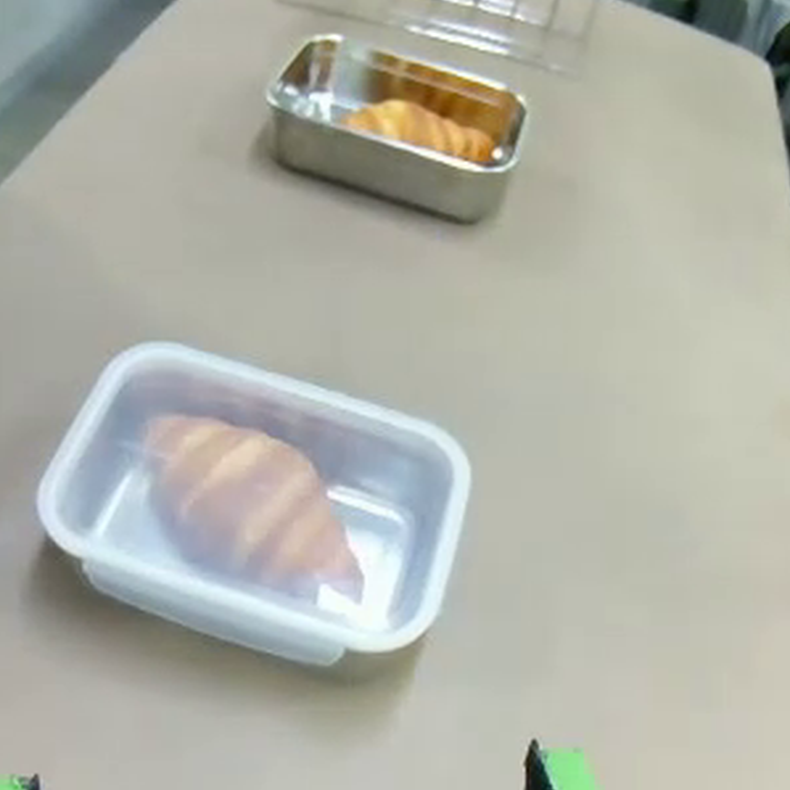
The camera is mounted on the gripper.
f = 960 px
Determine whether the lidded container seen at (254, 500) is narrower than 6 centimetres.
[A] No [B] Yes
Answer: A
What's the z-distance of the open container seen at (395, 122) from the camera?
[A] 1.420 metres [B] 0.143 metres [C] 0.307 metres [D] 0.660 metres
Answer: D
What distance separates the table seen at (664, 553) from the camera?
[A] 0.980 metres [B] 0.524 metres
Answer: B
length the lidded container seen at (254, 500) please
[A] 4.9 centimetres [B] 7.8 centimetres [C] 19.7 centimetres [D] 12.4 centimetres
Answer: C
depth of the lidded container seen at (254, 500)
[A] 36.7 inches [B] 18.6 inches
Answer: B
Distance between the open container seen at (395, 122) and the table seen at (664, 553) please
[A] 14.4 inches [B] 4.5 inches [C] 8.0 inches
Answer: A
